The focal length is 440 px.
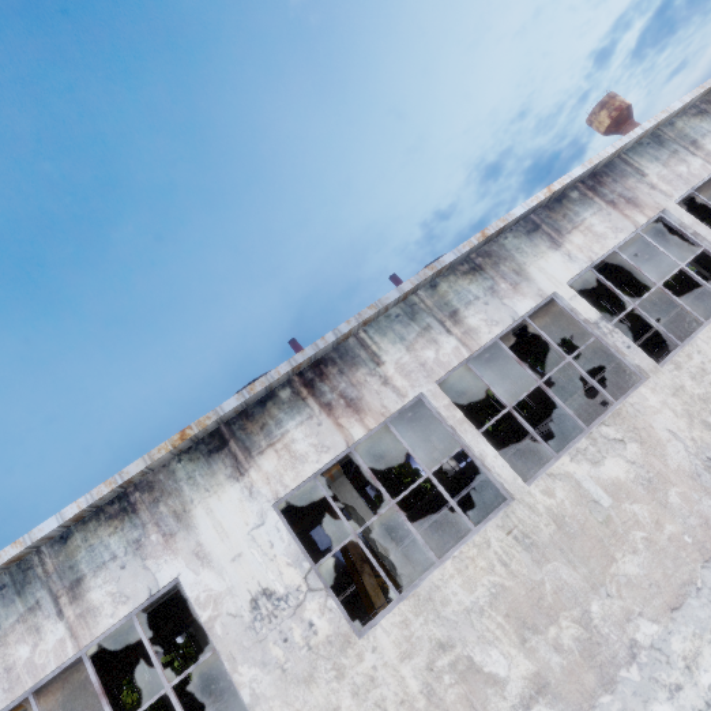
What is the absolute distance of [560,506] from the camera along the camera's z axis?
8448 mm

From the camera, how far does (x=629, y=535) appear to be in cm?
833

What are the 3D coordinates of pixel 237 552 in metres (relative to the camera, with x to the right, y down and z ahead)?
(-2.14, 3.53, 7.71)

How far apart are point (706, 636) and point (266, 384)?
8682mm

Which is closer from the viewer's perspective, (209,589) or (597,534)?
(209,589)

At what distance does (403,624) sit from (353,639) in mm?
881

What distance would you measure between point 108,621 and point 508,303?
999 centimetres

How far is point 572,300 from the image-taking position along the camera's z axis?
10.3 m

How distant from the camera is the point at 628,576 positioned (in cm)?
805

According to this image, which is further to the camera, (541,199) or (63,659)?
(541,199)

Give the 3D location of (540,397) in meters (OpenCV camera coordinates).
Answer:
(11.76, 2.69, 29.09)

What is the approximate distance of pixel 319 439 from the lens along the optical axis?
8.62 metres

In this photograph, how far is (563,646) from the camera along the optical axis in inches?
297

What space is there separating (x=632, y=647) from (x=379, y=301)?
24.5ft

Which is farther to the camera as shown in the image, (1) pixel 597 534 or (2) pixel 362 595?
(2) pixel 362 595

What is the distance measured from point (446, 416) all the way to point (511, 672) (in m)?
4.31

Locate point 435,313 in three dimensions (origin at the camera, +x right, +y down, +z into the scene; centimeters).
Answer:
(174, -93, 993)

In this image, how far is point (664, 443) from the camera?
29.8 feet

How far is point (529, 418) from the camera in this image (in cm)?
2844

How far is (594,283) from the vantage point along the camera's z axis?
1190 inches

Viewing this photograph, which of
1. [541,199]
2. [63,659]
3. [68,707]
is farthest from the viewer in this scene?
[68,707]

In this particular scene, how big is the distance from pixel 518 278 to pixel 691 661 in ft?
24.8

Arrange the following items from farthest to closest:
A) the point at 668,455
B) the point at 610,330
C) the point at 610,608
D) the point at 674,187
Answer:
the point at 674,187 > the point at 610,330 > the point at 668,455 > the point at 610,608
